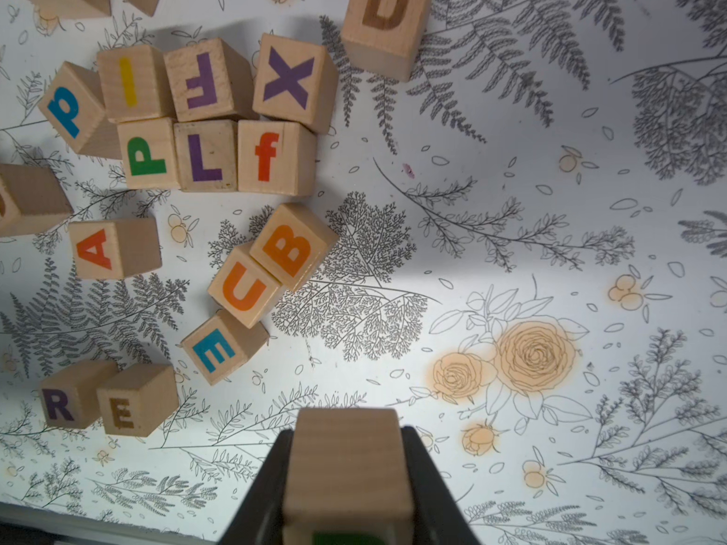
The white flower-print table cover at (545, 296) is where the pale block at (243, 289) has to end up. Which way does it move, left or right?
Right.

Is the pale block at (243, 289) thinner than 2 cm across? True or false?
False.

